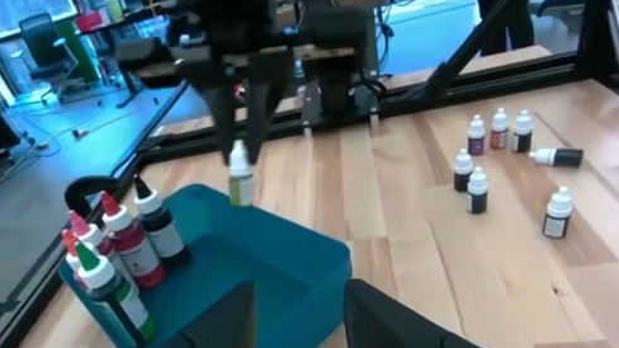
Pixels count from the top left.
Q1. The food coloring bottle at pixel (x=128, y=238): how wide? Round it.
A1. 3 cm

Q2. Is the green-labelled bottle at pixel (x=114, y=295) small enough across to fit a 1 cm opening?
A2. No

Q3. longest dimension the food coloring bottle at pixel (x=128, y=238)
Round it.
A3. 12 cm

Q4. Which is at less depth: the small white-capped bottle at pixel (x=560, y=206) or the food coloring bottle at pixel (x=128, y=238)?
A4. The small white-capped bottle

